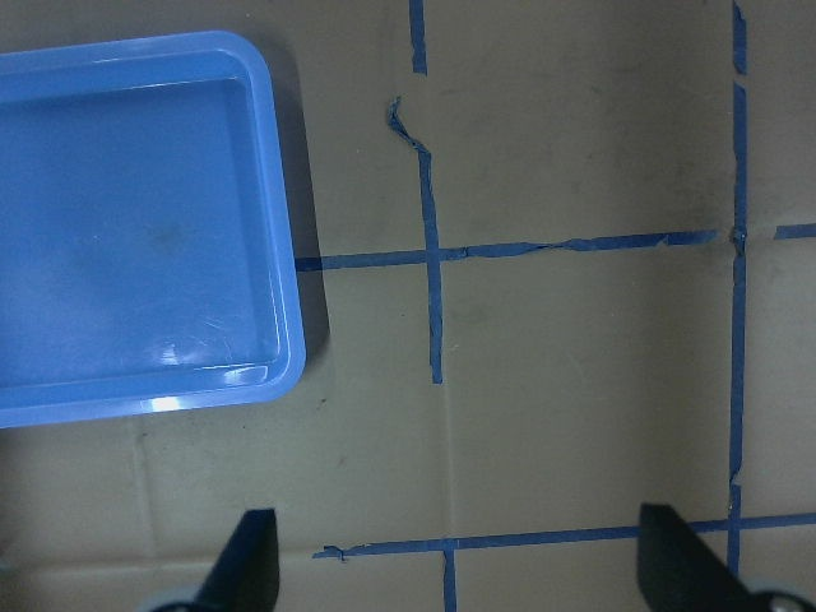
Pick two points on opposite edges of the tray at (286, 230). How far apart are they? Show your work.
Real size ≈ 26.4 cm
Edges: (117, 42), (155, 412)
Size in the image = √((155 − 117)² + (412 − 42)²) = 372 px
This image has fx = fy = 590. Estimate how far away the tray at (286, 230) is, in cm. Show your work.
Distance from the camera = focal length × real size ÷ size in the image = 590 × 26.4 ÷ 372 = 41.9 cm
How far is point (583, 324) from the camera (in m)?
0.464
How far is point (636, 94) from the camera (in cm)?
43.9
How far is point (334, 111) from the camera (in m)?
0.439
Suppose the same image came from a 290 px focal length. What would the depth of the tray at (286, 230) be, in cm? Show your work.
Distance from the camera = focal length × real size ÷ size in the image = 290 × 26.4 ÷ 372 = 20.6 cm
